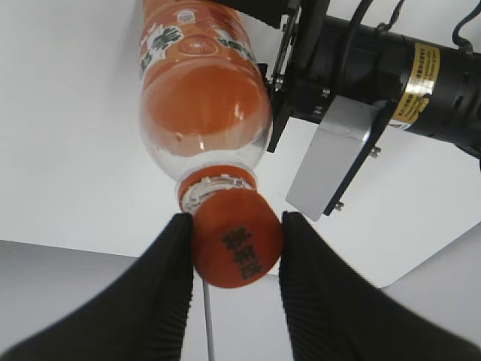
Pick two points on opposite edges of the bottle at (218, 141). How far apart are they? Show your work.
Real size ≈ 5.3 cm
Endpoints: (147, 147), (269, 137)
Size in pixels = √((269 − 147)² + (147 − 137)²) = 122 px
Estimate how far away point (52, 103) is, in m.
0.341
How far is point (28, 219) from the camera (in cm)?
43.2
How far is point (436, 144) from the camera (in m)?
0.478
